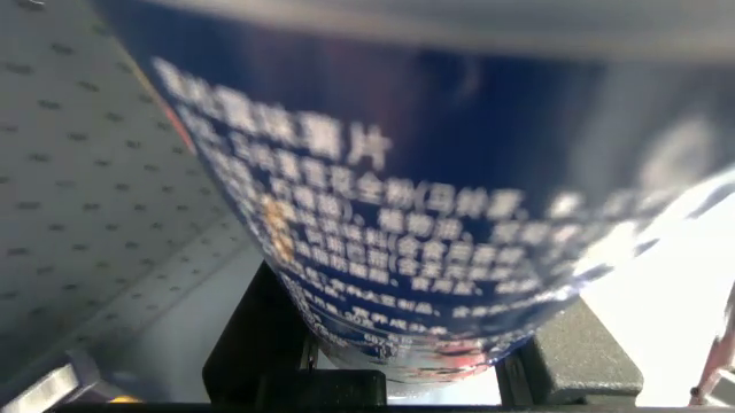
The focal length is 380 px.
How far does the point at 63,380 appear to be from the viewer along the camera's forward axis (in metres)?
0.193

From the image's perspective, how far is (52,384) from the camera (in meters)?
0.192

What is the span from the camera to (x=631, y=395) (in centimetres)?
6.8

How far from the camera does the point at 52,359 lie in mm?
267

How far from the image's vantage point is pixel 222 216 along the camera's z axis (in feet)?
1.064

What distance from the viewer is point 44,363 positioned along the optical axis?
0.263m
